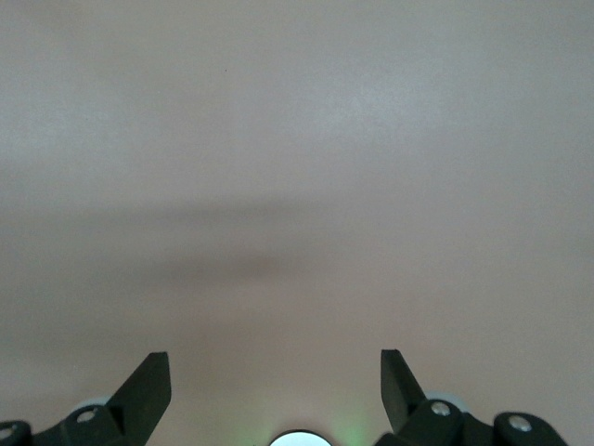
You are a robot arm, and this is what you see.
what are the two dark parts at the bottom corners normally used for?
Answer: gripping and holding things
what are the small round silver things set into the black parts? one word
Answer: screws
Give the 3D distance separating the spot at pixel (277,377) and the point at (567,109). Reply in plain English.
Answer: Roughly 67 centimeters in a straight line.
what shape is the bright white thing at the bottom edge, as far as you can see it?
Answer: a rounded dome
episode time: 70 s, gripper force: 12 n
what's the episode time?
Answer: 70 s
